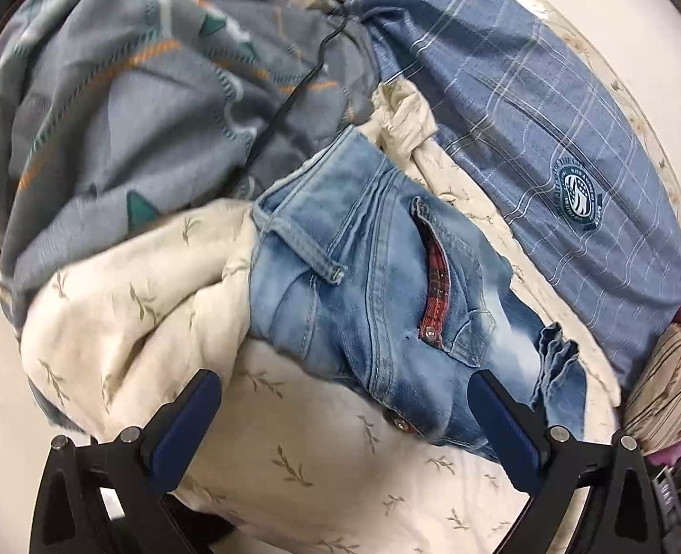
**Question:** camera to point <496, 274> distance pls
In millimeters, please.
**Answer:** Approx. 280mm

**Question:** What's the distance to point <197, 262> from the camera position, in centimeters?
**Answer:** Approx. 13.2cm

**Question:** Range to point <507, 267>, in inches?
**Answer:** Approx. 11.7in

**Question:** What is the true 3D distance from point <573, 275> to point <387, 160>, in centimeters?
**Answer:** Approx. 48.8cm

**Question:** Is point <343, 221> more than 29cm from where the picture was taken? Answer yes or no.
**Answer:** No

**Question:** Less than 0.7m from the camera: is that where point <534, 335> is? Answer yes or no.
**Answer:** Yes

